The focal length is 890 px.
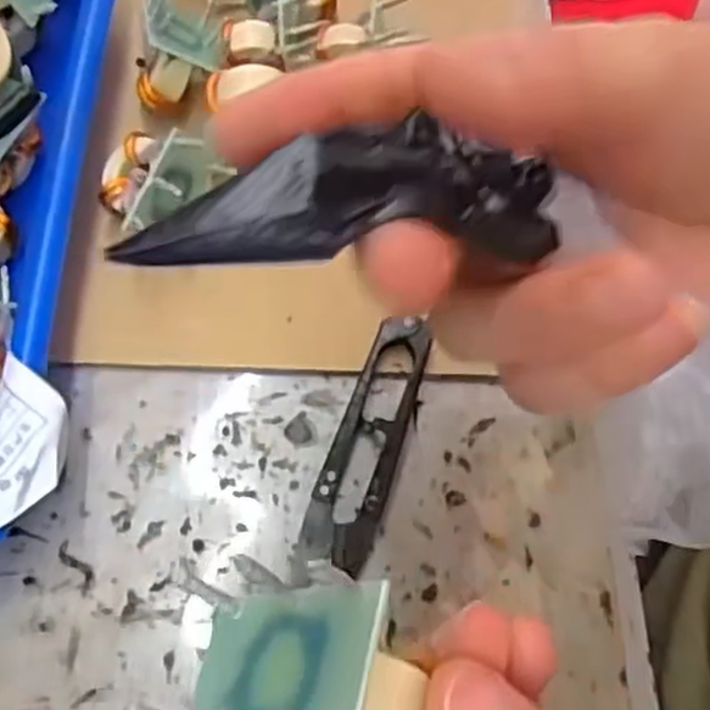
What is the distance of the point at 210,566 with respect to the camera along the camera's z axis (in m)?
0.28

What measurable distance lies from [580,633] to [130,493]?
5.95 inches

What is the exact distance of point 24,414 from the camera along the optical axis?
26.0 cm

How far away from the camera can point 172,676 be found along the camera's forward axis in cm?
26.4

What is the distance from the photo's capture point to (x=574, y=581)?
28.6 centimetres

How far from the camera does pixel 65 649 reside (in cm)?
26.7

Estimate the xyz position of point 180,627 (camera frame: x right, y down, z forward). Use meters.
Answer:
(-0.055, 0.085, 0.270)

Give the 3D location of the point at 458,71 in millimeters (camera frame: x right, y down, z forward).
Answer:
(16, -44, 141)

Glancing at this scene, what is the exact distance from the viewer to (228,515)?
289 mm

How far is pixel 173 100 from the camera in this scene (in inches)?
13.04

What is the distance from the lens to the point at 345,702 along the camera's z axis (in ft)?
0.39

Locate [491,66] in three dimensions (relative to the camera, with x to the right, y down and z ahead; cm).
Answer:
(2.1, -4.5, 14.2)

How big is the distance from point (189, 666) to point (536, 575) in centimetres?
11.3

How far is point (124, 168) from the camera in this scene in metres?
0.31

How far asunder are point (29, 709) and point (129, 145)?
0.19 m

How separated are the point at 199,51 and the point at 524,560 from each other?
8.37 inches
